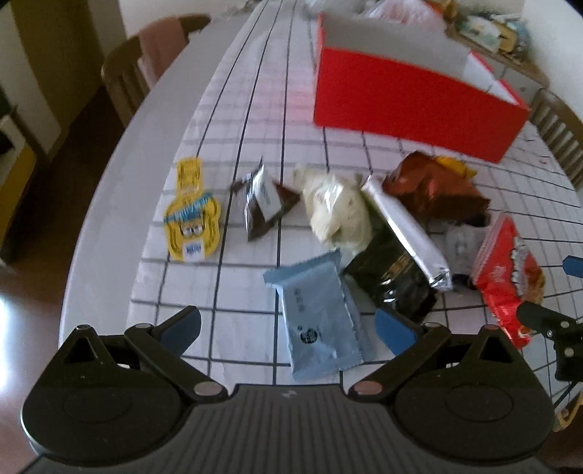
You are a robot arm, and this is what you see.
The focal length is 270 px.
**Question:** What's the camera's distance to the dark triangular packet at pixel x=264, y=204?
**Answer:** around 0.213 m

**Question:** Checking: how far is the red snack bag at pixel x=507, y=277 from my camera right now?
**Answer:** around 0.168 m

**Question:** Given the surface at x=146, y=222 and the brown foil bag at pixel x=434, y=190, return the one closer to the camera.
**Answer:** the brown foil bag at pixel x=434, y=190

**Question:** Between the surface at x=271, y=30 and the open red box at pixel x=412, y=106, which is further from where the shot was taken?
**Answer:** the surface at x=271, y=30

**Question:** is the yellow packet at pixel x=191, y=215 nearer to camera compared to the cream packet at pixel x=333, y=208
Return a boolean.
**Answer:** false

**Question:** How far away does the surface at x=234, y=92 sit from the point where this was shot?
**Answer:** around 0.352 m

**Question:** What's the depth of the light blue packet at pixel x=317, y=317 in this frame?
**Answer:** around 0.181 m

